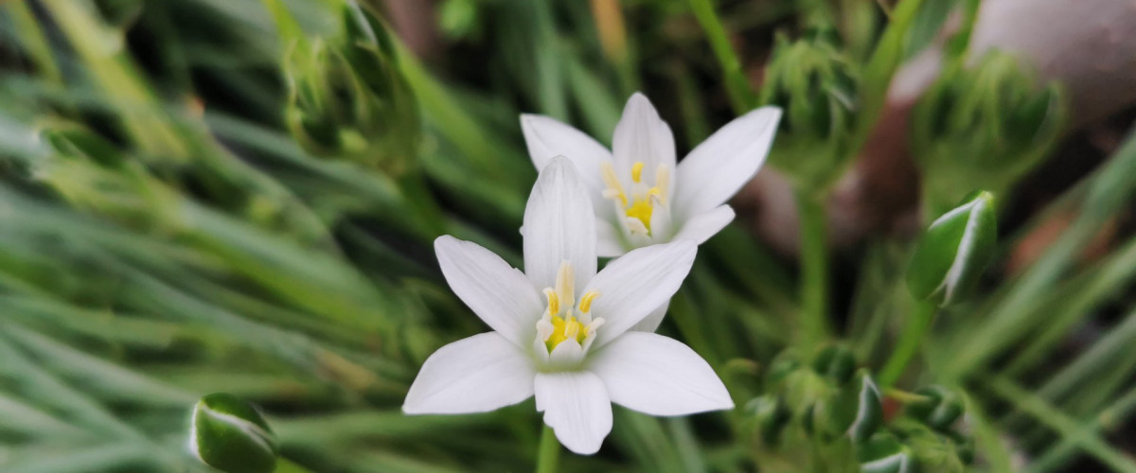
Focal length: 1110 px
If you measured the cluster of buds near (812, 108) with a tape, what would you get along its longest side?

2.2 centimetres

How far from the cluster of buds near (812, 108) is the white petal near (658, 376)?
(A) 4.9 centimetres
(B) 2.7 centimetres
(C) 1.5 centimetres

(A)

Is the cluster of buds near (812, 108) or is the white petal near (658, 376) the farther one from the camera?
(A) the white petal
(B) the cluster of buds

(B)

What gripper opening do I need for the star of bethlehem flower near (566, 325)?
(A) 1.2 centimetres
(B) 2.0 centimetres
(C) 3.3 centimetres
(D) 5.6 centimetres

(C)

Please work out how wide the white petal near (658, 376) is.

0.8 centimetres

